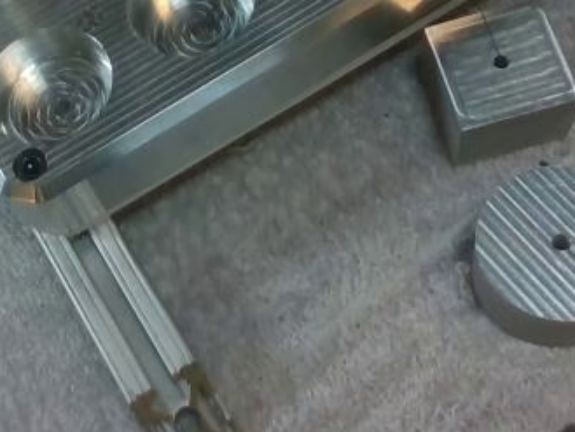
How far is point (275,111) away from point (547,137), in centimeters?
Straight line: 9.1 centimeters.

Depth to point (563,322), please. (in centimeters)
Estimated at 31.7 centimeters.

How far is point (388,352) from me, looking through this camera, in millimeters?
Point (388,352) sits about 344 millimeters away.

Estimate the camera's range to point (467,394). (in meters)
Depth: 0.337 meters.

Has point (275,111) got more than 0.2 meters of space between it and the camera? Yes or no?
Yes.

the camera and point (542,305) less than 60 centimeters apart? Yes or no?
Yes.

